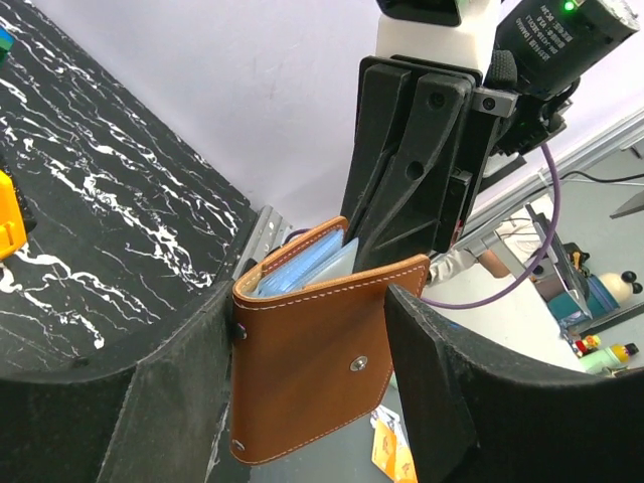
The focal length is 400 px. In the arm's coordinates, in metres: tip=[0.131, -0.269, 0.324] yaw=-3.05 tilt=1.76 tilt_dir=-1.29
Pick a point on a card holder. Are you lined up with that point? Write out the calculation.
Card holder: pixel (312, 361)
Going straight down, the gripper lands: below the picture
Error right in the picture ≈ 0.015 m
Error up in the picture ≈ -0.015 m, ignoring height (the point only appears above the landing spot because of the viewpoint)
Picture right, in the arm's axes = (cos(yaw), sin(yaw)) = (cos(-3.05), sin(-3.05)) = (-0.996, -0.091)
Picture up, in the arm's axes = (-sin(yaw), cos(yaw)) = (0.091, -0.996)
Move = error right · picture right + error up · picture up = 0.015 · (-0.996, -0.091) + (-0.015) · (0.091, -0.996) = (-0.016, 0.014) m
New position = tip + move = (0.131, -0.269) + (-0.016, 0.014) = (0.115, -0.255) m
Distance to move = √((-0.016)² + 0.014²) = 0.021 m
Lined up (within 0.02 m)? 0.021 ≥ 0.02, so no
